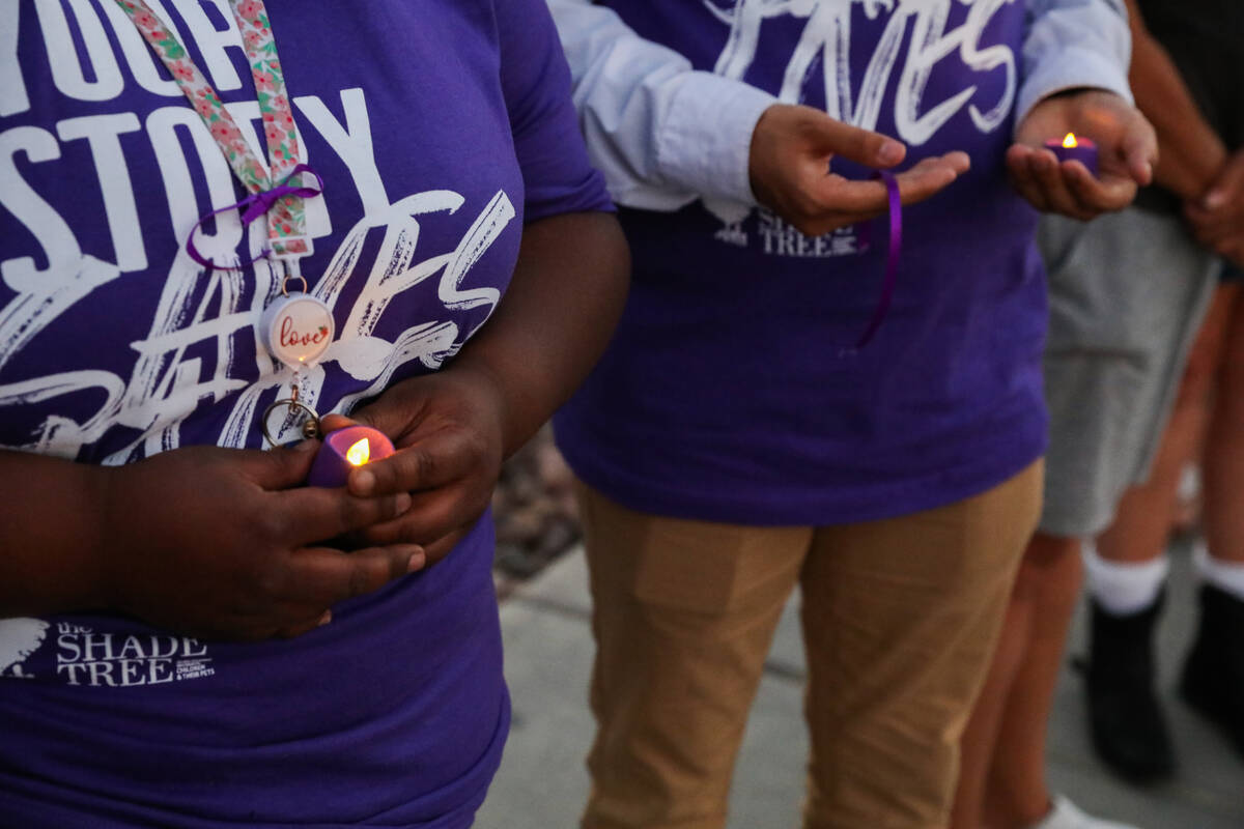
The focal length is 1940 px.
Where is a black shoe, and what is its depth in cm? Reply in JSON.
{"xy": [1127, 695], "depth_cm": 212.6}
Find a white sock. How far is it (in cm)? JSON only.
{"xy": [1124, 581], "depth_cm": 207.1}
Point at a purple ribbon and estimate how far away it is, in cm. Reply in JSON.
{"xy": [888, 260], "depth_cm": 139.8}
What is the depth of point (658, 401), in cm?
146.5
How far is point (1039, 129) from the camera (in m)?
1.435
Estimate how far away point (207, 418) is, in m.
1.065
